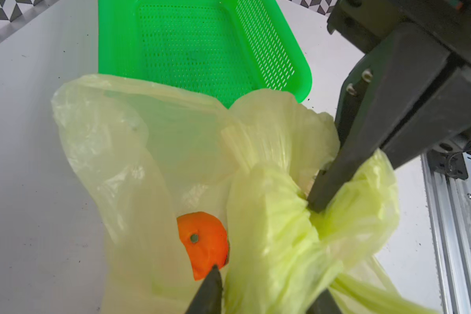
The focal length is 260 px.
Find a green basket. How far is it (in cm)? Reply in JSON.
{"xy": [194, 30], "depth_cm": 49.0}
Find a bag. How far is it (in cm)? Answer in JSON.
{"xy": [302, 257], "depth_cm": 7.7}
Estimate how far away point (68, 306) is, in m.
0.254
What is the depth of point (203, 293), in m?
0.076
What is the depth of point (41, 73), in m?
0.382
